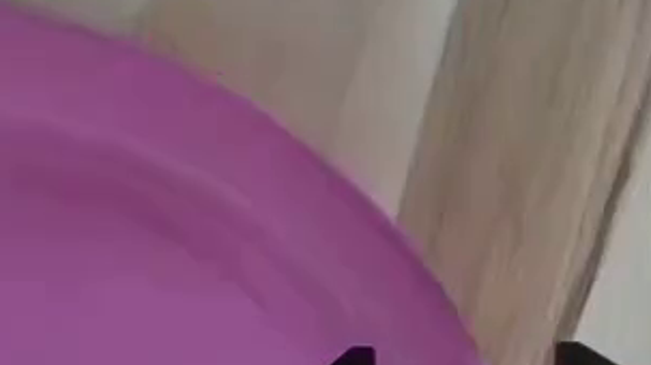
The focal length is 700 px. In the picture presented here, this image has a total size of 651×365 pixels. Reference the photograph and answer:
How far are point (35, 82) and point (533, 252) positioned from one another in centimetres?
9.5

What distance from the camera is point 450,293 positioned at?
140mm

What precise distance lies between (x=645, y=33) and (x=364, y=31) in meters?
0.051

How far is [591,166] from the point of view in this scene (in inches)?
5.20

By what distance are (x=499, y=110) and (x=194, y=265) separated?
0.064 m

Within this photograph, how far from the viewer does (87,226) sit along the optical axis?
13.2cm

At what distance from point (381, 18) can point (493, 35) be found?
0.066 feet

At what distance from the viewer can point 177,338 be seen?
0.456 ft

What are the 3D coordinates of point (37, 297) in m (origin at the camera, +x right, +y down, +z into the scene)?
(-0.054, 0.022, 0.136)

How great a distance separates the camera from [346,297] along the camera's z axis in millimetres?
130

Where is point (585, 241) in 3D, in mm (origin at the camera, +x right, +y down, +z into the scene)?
(53, 12, 137)

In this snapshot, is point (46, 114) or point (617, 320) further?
point (617, 320)

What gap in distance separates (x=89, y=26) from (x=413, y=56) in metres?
0.056

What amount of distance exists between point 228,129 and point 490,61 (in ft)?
0.158

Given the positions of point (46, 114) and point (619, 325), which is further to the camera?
point (619, 325)

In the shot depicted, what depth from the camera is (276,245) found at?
0.129m

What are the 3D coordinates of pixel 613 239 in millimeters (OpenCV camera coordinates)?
(59, 11, 136)

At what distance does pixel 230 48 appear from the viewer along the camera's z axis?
12.7cm

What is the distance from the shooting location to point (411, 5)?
0.407 ft

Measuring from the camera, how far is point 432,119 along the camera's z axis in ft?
0.426
